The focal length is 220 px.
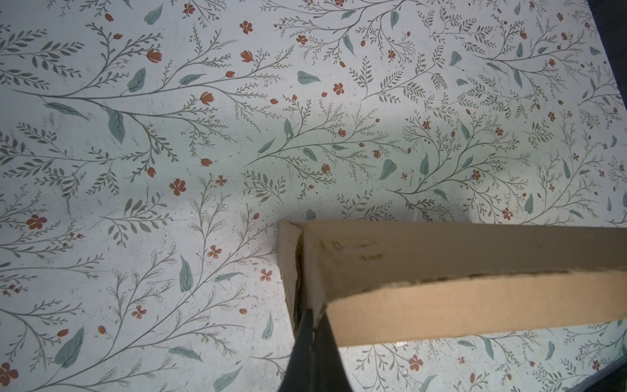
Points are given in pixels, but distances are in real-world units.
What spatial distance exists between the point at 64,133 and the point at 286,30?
0.919 feet

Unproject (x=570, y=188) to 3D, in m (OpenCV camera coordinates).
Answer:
(0.443, -0.013, 0.378)

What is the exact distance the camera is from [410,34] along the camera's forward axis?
34.9 cm

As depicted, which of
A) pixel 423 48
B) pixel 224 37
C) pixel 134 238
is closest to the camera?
pixel 134 238

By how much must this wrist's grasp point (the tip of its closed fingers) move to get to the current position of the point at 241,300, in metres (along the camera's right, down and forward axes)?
(-0.079, 0.057, 0.150)

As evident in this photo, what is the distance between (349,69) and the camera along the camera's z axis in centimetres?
31.6

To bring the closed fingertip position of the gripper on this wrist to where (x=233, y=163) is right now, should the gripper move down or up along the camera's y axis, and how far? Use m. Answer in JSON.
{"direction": "up", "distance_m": 0.088}

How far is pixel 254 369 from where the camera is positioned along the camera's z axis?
23.8cm

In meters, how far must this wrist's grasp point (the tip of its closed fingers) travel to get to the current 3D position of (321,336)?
0.019

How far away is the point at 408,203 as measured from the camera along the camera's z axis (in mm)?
307

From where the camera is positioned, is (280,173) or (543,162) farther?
(543,162)

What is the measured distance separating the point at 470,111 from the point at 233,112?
1.191 feet

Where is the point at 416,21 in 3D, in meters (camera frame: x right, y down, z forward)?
(0.167, -0.265, 0.356)

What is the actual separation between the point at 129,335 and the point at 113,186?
0.143 metres

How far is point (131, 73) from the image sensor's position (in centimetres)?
25.2

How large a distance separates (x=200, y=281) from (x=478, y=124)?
449mm

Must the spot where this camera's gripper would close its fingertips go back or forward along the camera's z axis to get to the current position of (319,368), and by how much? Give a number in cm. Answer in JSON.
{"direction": "back", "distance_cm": 3.0}

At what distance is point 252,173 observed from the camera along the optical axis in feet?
0.873

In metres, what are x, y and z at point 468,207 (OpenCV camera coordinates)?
(0.231, 0.015, 0.328)

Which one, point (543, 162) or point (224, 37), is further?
point (543, 162)

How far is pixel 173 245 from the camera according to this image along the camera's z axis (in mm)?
237

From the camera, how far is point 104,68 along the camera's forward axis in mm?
247

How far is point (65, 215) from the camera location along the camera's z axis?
22.0 centimetres

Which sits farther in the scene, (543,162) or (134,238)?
(543,162)

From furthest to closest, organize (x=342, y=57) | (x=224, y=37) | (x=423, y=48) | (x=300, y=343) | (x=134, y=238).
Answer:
1. (x=423, y=48)
2. (x=342, y=57)
3. (x=224, y=37)
4. (x=134, y=238)
5. (x=300, y=343)

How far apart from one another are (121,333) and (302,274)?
232 millimetres
